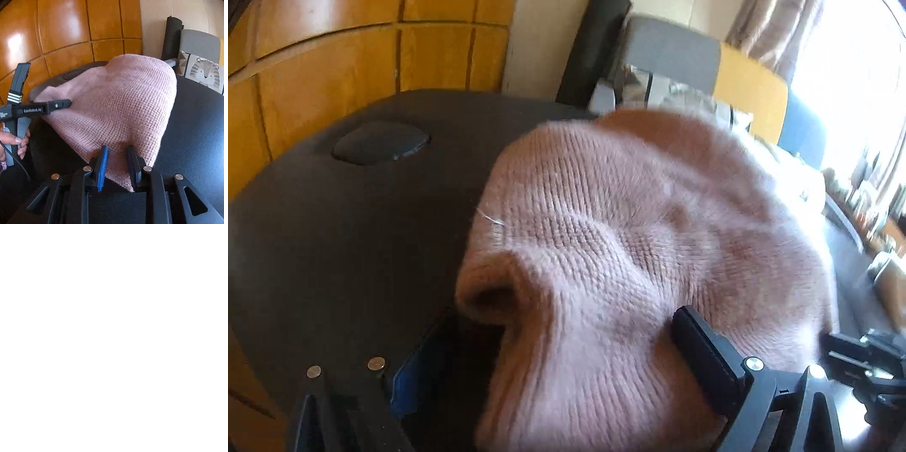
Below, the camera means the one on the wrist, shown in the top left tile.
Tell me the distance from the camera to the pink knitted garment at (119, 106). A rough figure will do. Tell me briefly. Somewhere near 141 millimeters.
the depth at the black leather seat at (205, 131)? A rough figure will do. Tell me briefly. 151 millimeters, roughly.
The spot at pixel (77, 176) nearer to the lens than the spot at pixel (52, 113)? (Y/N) Y.
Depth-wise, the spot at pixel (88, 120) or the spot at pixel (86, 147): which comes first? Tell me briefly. The closer one is the spot at pixel (86, 147).
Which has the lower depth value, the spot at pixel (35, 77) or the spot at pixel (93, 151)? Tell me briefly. The spot at pixel (93, 151) is in front.
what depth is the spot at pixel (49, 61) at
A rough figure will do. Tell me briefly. Roughly 576 millimeters.
